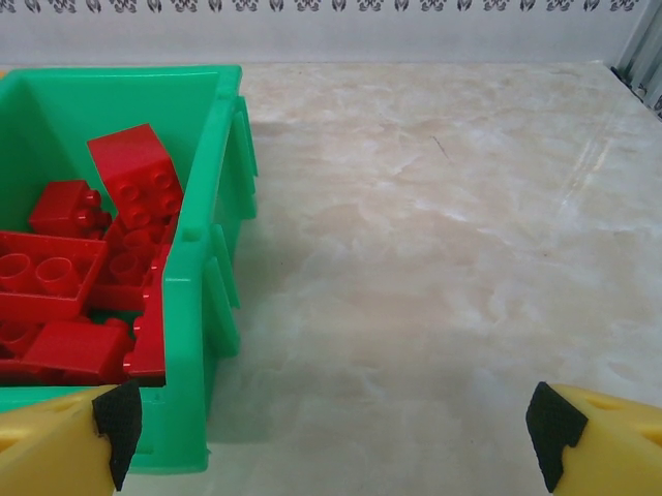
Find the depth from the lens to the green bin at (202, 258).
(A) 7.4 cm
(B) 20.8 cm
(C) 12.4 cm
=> C
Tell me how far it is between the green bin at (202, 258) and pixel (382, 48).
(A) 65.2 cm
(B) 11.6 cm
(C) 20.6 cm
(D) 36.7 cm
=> D
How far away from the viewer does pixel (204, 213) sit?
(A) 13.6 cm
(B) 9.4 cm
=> A
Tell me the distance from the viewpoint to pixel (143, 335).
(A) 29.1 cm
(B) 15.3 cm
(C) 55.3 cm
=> B
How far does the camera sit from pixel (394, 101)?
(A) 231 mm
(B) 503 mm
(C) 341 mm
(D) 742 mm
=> C
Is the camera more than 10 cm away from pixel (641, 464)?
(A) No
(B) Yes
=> A
